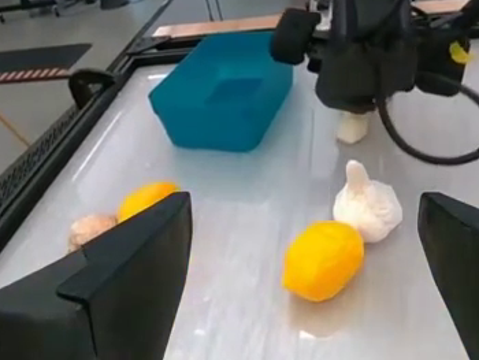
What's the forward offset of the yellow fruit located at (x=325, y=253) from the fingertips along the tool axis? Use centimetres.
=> Still 17.0 cm.
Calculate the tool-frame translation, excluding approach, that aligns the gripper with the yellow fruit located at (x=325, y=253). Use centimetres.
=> Move 3.0 cm right and 12.5 cm down.
